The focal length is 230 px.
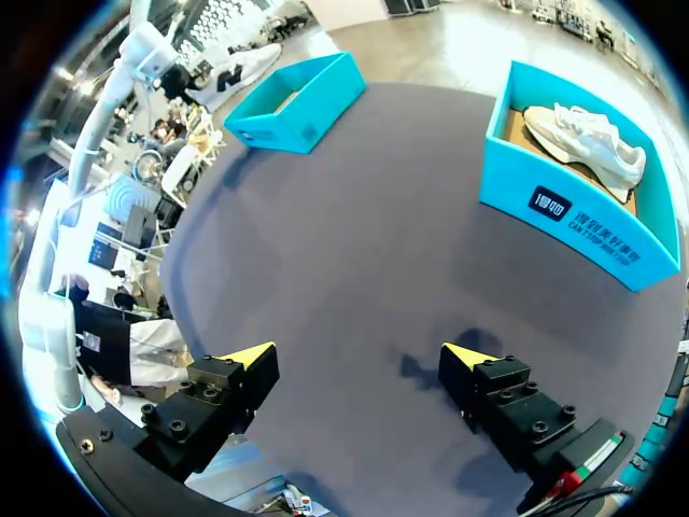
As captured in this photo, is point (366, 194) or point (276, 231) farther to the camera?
point (276, 231)

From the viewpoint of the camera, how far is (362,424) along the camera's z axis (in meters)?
0.290

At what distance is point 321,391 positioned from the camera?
329 mm

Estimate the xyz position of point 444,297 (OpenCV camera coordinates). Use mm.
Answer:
(120, 47, 306)

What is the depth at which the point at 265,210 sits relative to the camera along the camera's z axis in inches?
19.75

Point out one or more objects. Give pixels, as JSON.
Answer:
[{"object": "beige shoe", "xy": [586, 135]}]

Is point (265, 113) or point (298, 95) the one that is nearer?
point (298, 95)

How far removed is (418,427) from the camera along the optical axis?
0.261m

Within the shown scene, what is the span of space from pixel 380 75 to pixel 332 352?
773mm

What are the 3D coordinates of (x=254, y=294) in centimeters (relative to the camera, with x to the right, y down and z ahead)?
(-22.2, 6.3, 43.8)

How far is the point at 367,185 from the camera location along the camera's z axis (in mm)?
410

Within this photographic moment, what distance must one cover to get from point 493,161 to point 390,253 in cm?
20.9

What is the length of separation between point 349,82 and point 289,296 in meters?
0.568

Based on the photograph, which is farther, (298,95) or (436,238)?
(298,95)

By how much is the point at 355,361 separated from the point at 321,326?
0.269 ft

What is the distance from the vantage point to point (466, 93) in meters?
0.399

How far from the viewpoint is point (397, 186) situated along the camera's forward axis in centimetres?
38.6

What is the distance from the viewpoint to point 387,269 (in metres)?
0.350
